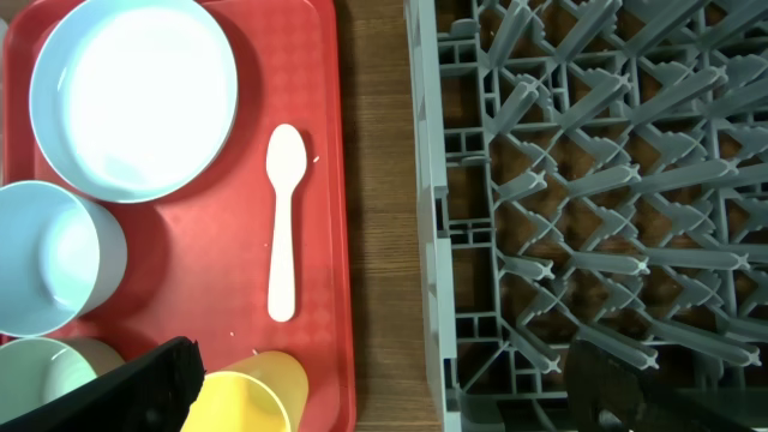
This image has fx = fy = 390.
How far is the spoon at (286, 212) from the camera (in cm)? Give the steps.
Real size ≈ 15.9 cm
Edges: (286, 125), (286, 321)
Size in the image = 321 - 125 = 196 px
Depth = focal length × real size / size in the image = 390 × 15.9 / 196 = 31.6 cm
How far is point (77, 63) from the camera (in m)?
0.34
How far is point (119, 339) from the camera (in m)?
0.33
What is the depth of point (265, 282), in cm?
32.4
